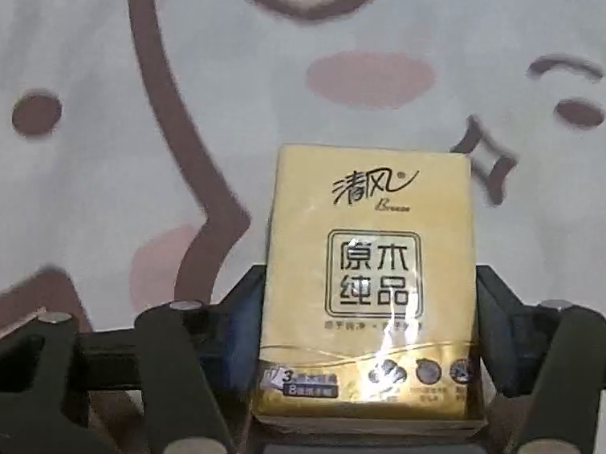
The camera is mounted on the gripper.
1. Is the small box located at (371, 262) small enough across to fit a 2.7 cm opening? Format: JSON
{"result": false}
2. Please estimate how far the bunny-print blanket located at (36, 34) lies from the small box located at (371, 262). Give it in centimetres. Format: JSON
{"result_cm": 17.3}
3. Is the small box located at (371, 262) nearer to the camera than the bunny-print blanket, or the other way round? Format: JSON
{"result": "small box"}
